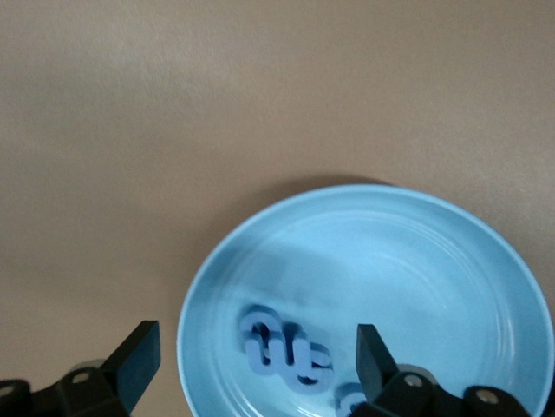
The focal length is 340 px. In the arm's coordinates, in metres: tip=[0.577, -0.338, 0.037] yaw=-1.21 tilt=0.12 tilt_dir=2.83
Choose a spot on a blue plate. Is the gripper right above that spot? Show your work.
Blue plate: at (392, 258)
Spot straight below the gripper: (266, 307)
Gap right in the image ≈ 0.071 m
Gap up in the image ≈ 0.031 m
Image right, in the arm's axes = (cos(yaw), sin(yaw)) = (cos(-1.21), sin(-1.21)) = (0.353, -0.936)
Image up, in the arm's axes = (-sin(yaw), cos(yaw)) = (0.936, 0.353)
Move = gap right × image right + gap up × image up = 0.071 × (0.353, -0.936) + 0.031 × (0.936, 0.353) = (0.054, -0.056) m
Target = tip + move = (0.577, -0.338) + (0.054, -0.056) = (0.631, -0.394) m
Distance to move = √(0.054² + (-0.056)²) = 0.078 m
Lined up (within 0.02 m)? 0.078 ≥ 0.02, so no
